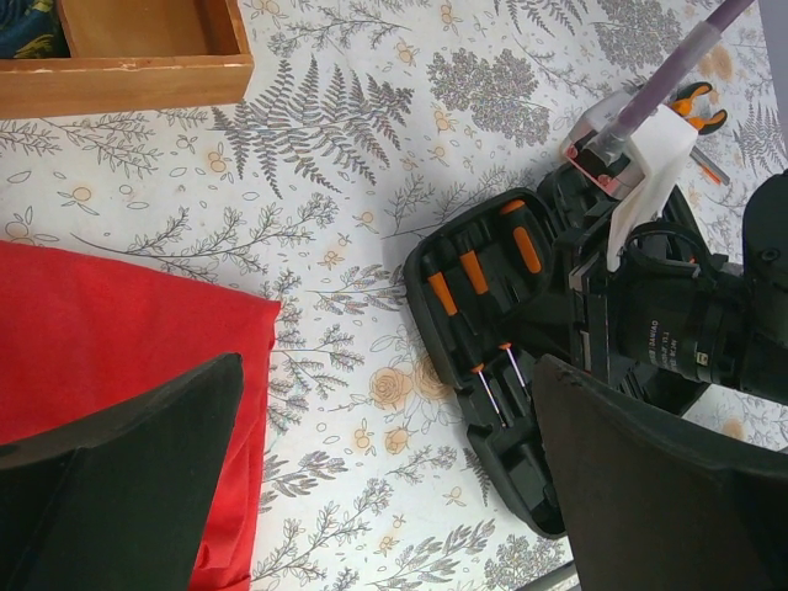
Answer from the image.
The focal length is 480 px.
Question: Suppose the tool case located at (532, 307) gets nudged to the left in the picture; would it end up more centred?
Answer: Yes

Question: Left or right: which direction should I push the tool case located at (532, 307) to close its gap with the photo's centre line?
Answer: Left

